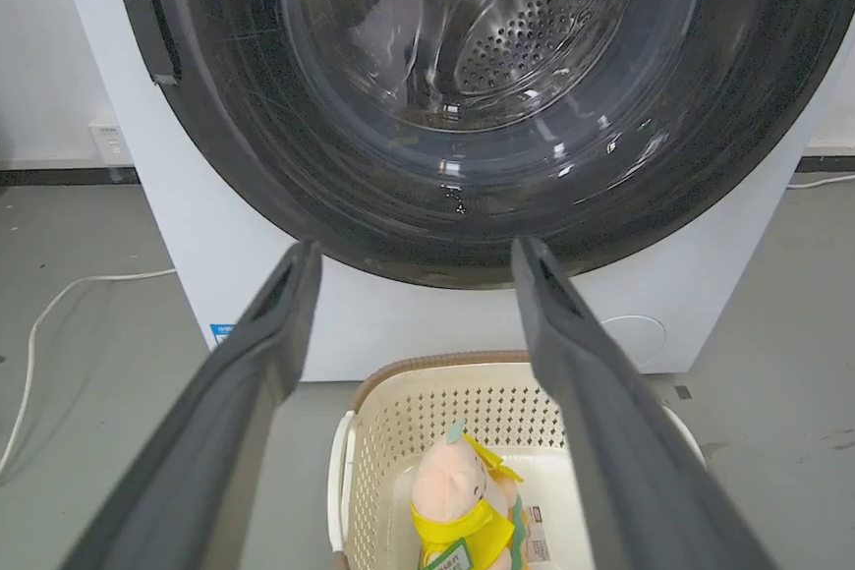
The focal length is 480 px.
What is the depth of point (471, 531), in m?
0.380
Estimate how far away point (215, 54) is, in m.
0.345
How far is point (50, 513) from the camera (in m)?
0.521
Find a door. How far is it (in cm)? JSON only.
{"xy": [415, 250], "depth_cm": 43.1}
